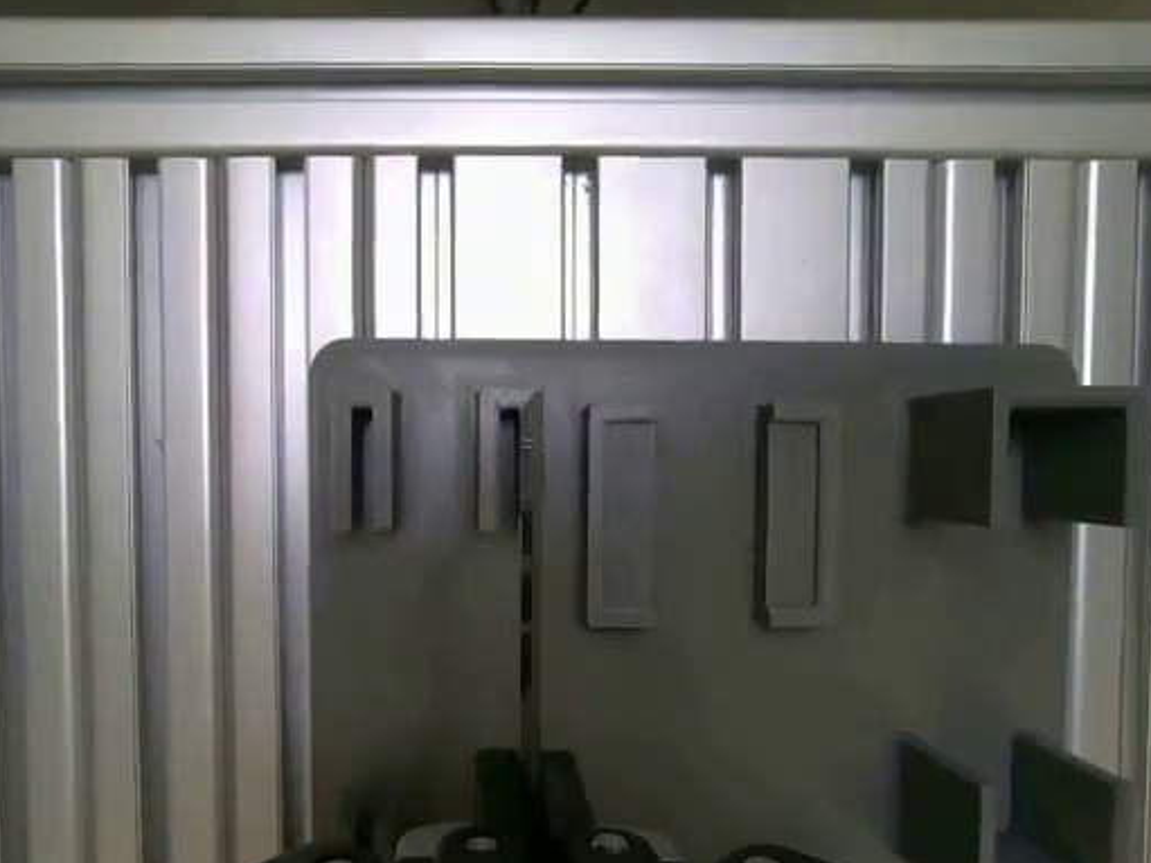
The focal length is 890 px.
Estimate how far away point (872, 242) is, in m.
0.25
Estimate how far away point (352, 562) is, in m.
0.24
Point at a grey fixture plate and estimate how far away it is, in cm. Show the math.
Location: (737, 695)
Endpoints: (315, 613), (1067, 624)
Size in pixels = √((1067 − 315)² + (624 − 613)²) = 752 px
True size ≈ 21.0 cm
Depth = focal length × true size / size in pixels = 890 × 21.0 / 752 = 24.9 cm
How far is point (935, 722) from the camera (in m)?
0.24
